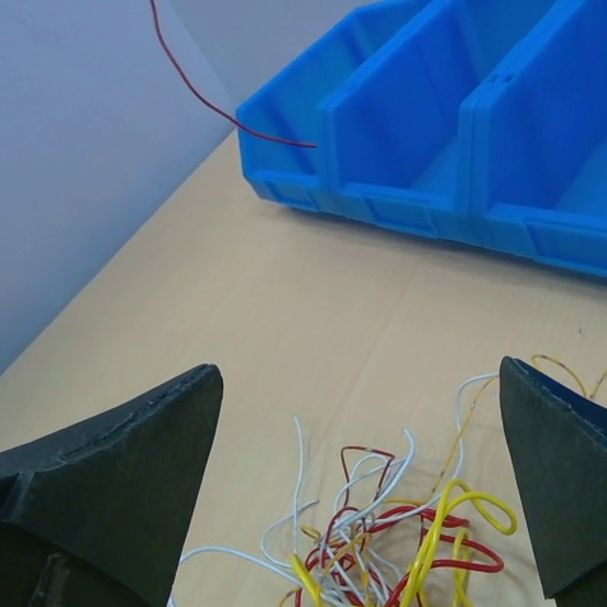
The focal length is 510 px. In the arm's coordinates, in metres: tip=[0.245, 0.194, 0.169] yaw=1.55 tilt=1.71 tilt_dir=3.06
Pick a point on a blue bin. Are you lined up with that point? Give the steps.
Blue bin: pixel (596, 137)
Where the gripper would land if it went straight down: (502, 562)
Offset right in the image: about 0.142 m
Offset up in the image: about 0.290 m
Image right, in the arm's axes = (cos(yaw), sin(yaw)) = (cos(1.55), sin(1.55)) = (0.021, 1.000)
Image up, in the arm's axes = (-sin(yaw), cos(yaw)) = (-1.000, 0.021)
Move = offset right * image right + offset up * image up = 0.142 * (0.021, 1.000) + 0.290 * (-1.000, 0.021) = (-0.287, 0.148) m
New position = tip + move = (0.245, 0.194) + (-0.287, 0.148) = (-0.042, 0.342) m
Distance to move = sqrt((-0.287)^2 + 0.148^2) = 0.323 m
Lined up (within 0.02 m)? 0.323 >= 0.02, so no
